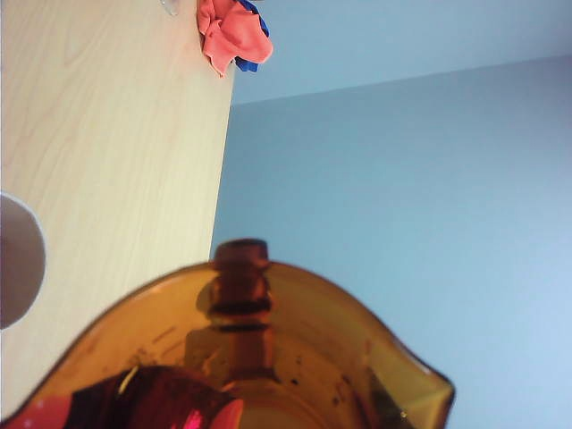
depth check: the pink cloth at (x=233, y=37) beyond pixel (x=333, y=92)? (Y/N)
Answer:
N
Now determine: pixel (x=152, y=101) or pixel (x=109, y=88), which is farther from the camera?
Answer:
pixel (x=152, y=101)
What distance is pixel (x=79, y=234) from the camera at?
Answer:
0.41 meters
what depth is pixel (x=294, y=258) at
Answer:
1.88 meters
